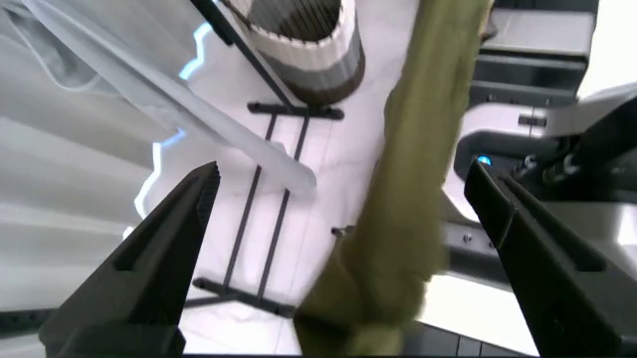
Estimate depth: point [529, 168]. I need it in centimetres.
~34.2 centimetres
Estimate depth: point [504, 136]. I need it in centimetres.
~36.0 centimetres
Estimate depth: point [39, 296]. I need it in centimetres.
~109.0 centimetres
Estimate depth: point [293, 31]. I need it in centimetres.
~128.7 centimetres
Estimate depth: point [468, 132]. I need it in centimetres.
~36.7 centimetres
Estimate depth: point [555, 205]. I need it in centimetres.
~31.7 centimetres
